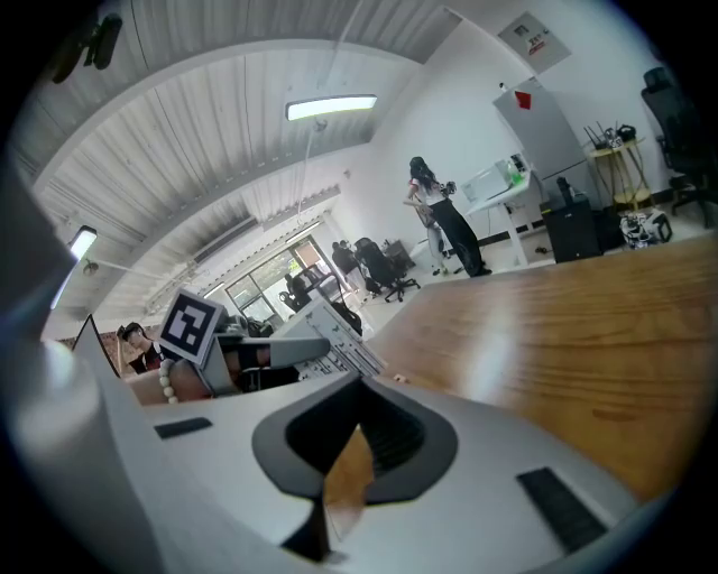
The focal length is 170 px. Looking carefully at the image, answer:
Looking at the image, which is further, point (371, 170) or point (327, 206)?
point (327, 206)

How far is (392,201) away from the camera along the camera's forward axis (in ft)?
10.81

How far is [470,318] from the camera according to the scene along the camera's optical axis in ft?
1.06

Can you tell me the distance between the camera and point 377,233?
4282mm

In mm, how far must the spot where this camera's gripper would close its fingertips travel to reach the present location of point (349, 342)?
115

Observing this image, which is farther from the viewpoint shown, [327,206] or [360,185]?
[327,206]

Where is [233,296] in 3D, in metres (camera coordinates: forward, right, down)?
(3.649, -3.094, 0.269)

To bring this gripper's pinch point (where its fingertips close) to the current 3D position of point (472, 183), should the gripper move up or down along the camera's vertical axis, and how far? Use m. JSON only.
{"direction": "up", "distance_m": 1.012}

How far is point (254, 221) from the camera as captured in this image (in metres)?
2.79

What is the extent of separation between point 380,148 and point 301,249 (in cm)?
302.6

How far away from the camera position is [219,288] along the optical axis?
11.677 ft

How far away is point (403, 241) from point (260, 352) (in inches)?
153.96

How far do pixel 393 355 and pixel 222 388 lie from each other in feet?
1.16

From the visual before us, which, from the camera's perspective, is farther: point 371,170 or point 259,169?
point 371,170

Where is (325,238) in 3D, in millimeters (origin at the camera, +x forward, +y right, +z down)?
(4583, -912, -1329)

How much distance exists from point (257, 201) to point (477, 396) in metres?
3.72

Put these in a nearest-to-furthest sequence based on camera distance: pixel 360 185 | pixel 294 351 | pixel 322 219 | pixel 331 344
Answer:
pixel 294 351 < pixel 331 344 < pixel 360 185 < pixel 322 219

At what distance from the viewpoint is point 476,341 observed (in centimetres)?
26.6

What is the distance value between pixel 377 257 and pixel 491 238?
5.968 feet

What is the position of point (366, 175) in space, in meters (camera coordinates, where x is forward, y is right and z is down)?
(3.381, 0.173, -2.463)

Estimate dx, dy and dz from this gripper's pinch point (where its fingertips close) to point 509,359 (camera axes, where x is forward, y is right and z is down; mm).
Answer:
(83, 232, 57)

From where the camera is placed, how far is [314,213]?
4.47m

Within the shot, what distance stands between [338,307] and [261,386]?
4.663ft

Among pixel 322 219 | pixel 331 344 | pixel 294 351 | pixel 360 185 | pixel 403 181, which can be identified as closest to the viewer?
pixel 294 351

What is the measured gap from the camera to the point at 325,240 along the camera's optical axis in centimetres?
457.1

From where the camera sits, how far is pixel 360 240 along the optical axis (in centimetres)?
251.4

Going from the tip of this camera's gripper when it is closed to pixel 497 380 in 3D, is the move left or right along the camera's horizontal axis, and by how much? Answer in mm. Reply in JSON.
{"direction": "right", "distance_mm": 202}
